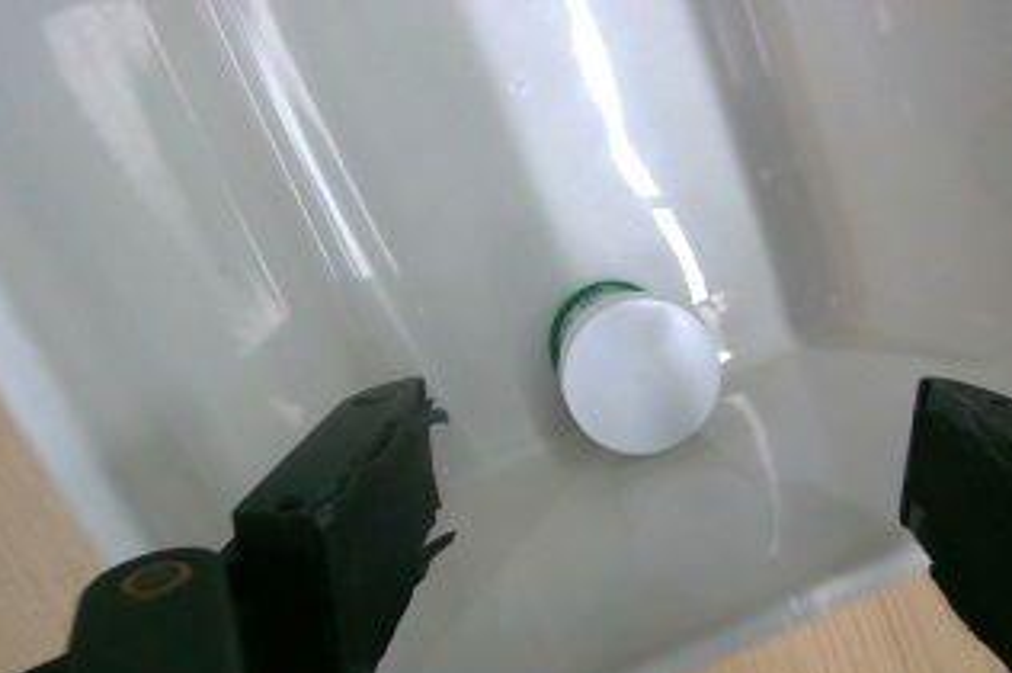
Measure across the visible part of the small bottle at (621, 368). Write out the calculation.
Real size ≈ 4.0 cm
Opposite edges: (555, 368), (718, 368)
Size in pixels = 718 - 555 = 163 px
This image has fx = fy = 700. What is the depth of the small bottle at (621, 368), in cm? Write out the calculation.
Distance from the camera = focal length · real size / size in pixels = 700 · 4.0 / 163 = 17.2 cm
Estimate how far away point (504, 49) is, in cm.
20.5
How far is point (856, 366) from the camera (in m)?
0.203
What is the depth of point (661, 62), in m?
0.211
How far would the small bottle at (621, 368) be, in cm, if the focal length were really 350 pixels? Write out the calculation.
Distance from the camera = focal length · real size / size in pixels = 350 · 4.0 / 163 = 8.6 cm
